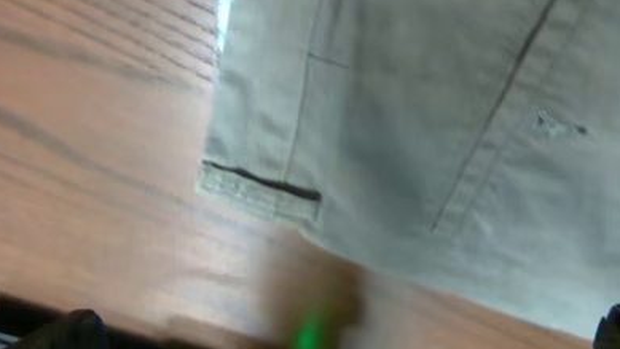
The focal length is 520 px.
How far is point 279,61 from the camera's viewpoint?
8.11 inches

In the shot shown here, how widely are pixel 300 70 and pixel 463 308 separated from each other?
0.558 ft

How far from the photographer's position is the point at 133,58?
215 mm

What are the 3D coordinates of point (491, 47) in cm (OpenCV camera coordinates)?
(6.9, -4.8, 18.9)

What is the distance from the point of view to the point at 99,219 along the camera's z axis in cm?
28.1

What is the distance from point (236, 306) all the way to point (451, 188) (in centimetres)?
15.3

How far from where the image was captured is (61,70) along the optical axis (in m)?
0.22

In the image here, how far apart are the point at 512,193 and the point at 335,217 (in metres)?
0.09

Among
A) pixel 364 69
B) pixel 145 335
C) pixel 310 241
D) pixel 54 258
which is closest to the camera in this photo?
pixel 364 69

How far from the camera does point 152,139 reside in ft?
0.79

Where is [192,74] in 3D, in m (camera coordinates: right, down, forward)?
(-0.048, -0.041, 0.216)

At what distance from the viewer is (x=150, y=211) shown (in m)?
0.27

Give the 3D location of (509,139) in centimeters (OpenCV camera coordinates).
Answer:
(8.5, -1.5, 21.4)

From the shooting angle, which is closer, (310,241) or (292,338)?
(310,241)

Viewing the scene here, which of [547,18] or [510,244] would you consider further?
[510,244]

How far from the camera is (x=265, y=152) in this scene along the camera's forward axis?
0.776ft

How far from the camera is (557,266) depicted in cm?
25.9

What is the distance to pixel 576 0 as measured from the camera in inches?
6.81

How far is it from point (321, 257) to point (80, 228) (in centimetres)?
13.0

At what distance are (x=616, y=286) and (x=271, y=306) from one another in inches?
7.50

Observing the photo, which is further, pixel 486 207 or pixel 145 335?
pixel 145 335

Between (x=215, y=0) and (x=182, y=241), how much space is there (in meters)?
0.14

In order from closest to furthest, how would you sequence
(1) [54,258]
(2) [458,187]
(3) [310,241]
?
(2) [458,187], (3) [310,241], (1) [54,258]
